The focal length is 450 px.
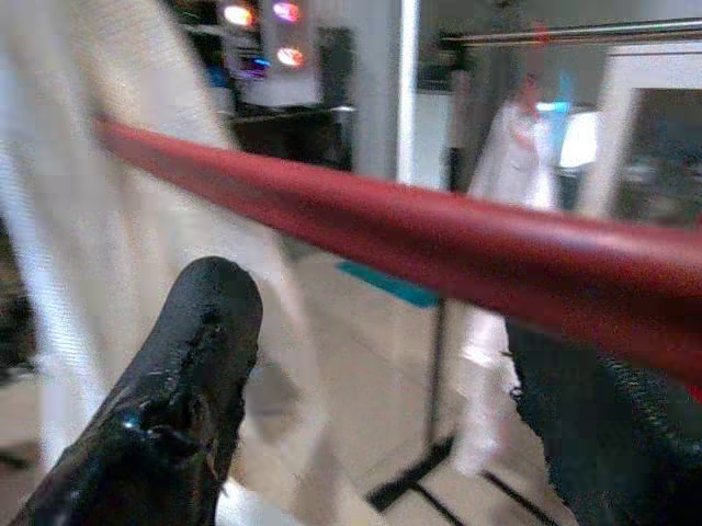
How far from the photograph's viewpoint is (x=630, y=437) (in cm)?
6.1

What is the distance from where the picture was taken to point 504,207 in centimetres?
6.0

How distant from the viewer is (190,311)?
73 millimetres

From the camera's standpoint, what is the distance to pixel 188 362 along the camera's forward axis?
0.211 ft

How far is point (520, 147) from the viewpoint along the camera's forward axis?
2.231 ft

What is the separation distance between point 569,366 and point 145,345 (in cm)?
6.8

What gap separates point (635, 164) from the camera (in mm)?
926

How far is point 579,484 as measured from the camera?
0.237 ft

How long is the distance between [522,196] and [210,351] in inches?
25.82

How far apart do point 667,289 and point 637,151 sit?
41.16 inches

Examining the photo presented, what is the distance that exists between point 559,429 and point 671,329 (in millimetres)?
32

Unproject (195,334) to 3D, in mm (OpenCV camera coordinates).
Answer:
(-24, 12, 69)

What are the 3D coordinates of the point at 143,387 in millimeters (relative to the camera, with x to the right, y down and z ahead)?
(-28, 17, 60)

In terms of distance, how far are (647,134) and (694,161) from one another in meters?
0.113

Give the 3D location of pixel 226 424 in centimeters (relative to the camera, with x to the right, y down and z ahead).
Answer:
(-1.9, 2.6, 6.9)

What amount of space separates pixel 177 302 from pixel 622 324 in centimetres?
6.7

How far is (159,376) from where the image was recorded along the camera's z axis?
0.201 feet

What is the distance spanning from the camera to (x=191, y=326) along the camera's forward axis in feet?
0.229
